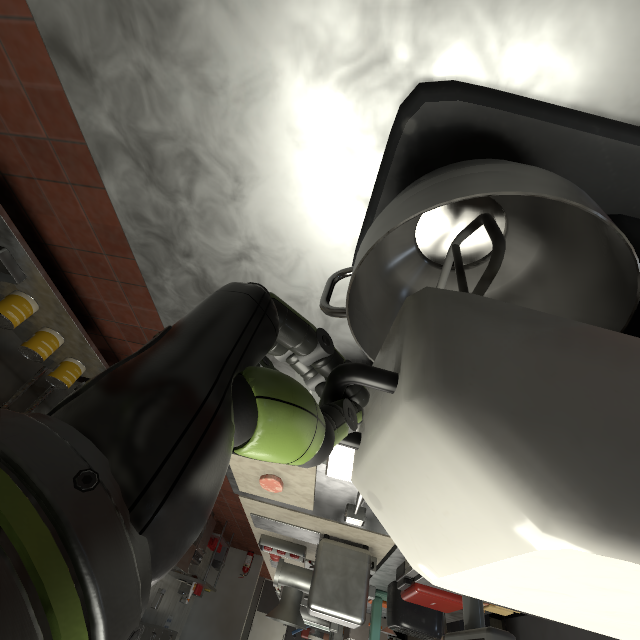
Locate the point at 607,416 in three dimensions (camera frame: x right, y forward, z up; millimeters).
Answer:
(118, 133, -40)

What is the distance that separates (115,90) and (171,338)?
0.441 metres

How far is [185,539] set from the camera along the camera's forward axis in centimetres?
7.3

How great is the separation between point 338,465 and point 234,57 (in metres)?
0.699

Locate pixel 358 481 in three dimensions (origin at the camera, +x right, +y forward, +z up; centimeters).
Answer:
(2.3, 19.6, -9.7)

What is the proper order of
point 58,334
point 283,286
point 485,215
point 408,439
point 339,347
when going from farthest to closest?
point 58,334, point 339,347, point 283,286, point 485,215, point 408,439

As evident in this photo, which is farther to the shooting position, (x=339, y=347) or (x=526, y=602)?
(x=339, y=347)

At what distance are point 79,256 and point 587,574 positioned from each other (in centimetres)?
241.9

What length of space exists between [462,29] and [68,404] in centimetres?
38.7

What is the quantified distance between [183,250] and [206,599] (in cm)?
887.8

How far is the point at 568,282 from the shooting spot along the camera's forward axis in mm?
294

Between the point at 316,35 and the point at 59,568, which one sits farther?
the point at 316,35

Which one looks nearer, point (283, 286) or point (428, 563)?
point (428, 563)

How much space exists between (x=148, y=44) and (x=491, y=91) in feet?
1.143

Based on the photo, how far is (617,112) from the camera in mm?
296

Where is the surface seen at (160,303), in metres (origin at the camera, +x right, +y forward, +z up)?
(-0.309, 0.630, 0.032)

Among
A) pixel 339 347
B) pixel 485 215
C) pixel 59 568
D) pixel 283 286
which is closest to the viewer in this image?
pixel 59 568

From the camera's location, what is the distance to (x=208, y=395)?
8.3cm

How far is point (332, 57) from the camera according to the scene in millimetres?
315

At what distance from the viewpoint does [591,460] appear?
0.118 metres

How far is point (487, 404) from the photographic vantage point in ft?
0.419

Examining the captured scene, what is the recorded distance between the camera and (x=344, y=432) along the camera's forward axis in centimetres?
15.1

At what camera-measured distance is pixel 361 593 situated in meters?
1.326
